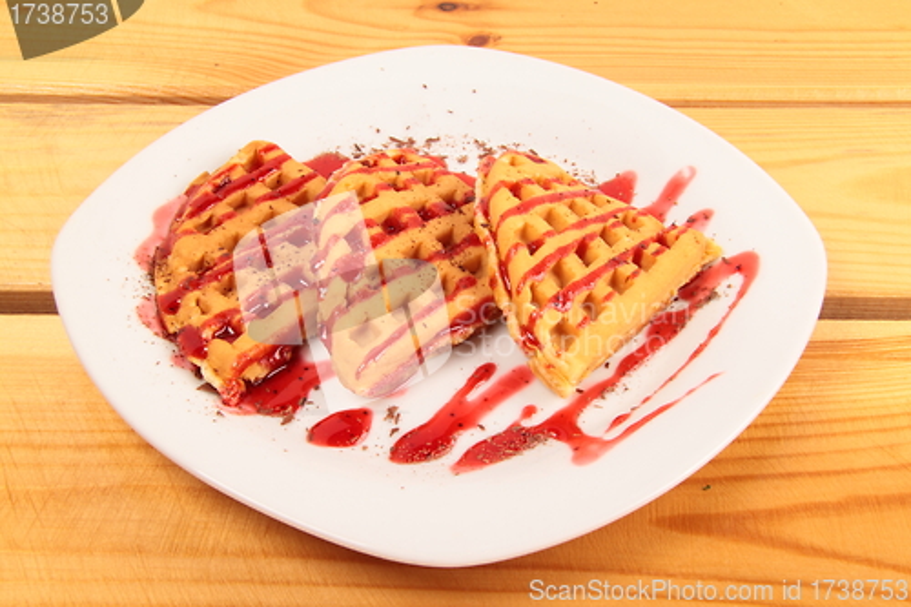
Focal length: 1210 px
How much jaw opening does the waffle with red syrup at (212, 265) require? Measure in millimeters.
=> about 61 millimeters
